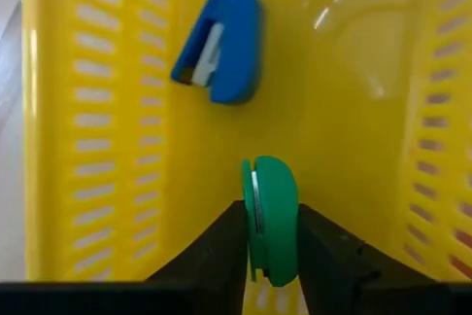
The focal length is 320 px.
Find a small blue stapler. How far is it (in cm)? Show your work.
Pixel: (220, 44)
Edges: (195, 25), (260, 57)
Apparent span = sqrt((260 - 195)^2 + (57 - 25)^2) = 72 px
Physical span ≈ 3.0 cm
Depth = focal length * physical span / apparent span = 320 * 3.0 / 72 = 13.3 cm
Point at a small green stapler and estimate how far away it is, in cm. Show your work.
Pixel: (270, 217)
Edges: (268, 155), (275, 286)
Apparent span = sqrt((275 - 268)^2 + (286 - 155)^2) = 131 px
Physical span ≈ 4.1 cm
Depth = focal length * physical span / apparent span = 320 * 4.1 / 131 = 10.0 cm
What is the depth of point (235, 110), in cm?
13.7
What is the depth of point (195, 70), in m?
0.128
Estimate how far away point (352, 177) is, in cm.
13.0
